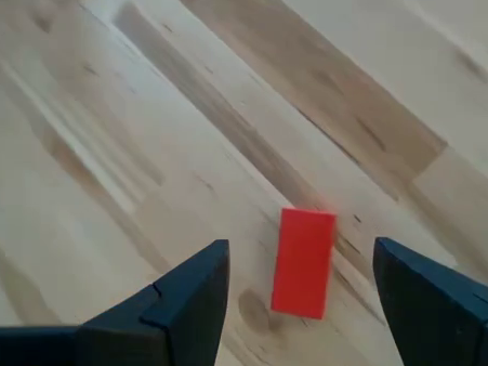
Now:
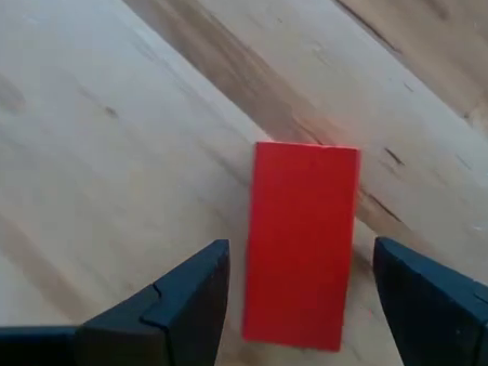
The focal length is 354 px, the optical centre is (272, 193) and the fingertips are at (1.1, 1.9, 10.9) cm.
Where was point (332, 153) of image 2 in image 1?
[320, 216]
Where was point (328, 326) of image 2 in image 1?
[316, 305]
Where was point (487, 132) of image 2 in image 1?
[408, 209]
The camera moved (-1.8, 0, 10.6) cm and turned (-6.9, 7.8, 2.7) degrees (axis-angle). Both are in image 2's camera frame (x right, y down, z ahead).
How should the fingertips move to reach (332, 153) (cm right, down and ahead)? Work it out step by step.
In image 1: (320, 216)
Lens distortion: small
Corrected for the turn = (320, 216) rotated by (6.9, -7.8, -2.7) degrees = (271, 172)
Parallax in x = 271 − 332 = -61 px
Pixels from centre = 271 − 272 = -1 px
Depth = (focal length × move right − pixels from centre × move ahead) ÷ parallax = (354 × (-1.8) − (-1) × 10.6) ÷ (-61) = (-637.2 − (-10.6)) ÷ (-61) = -626.6 ÷ (-61) = 10.3 cm
Right of the camera = (x − centre x) × depth ÷ focal length = (332 − 272) × 10.3 ÷ 354 = 1.7 cm
Down from the camera = (y − centre y) × depth ÷ focal length = (153 − 193) × 10.3 ÷ 354 = -1.2 cm
Offset = (right, down, depth) − fingertips = (1.7, -1.2, 10.3) − (1.1, 1.9, 10.9) = (0.6, -3.1, -0.6) cm
Between the fingers? no
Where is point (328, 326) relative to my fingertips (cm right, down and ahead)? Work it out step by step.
In image 1: (316, 305)
Lens distortion: small
Corrected for the turn = (316, 305) rotated by (6.9, -7.8, -2.7) degrees = (271, 258)
Parallax in y = 258 − 326 = -68 px
Pixels from centre = 258 − 193 = 65 px
Depth = (focal length × move down − pixels from centre × move ahead) ÷ parallax = (354 × 0 − 65 × 10.6) ÷ (-68) = (0 − 689) ÷ (-68) = -689 ÷ (-68) = 10.1 cm
Right of the camera = (x − centre x) × depth ÷ focal length = (328 − 272) × 10.1 ÷ 354 = 1.6 cm
Down from the camera = (y − centre y) × depth ÷ focal length = (326 − 193) × 10.1 ÷ 354 = 3.8 cm
Offset = (right, down, depth) − fingertips = (1.6, 3.8, 10.1) − (1.1, 1.9, 10.9) = (0.5, 1.9, -0.8) cm
Between the fingers? maybe
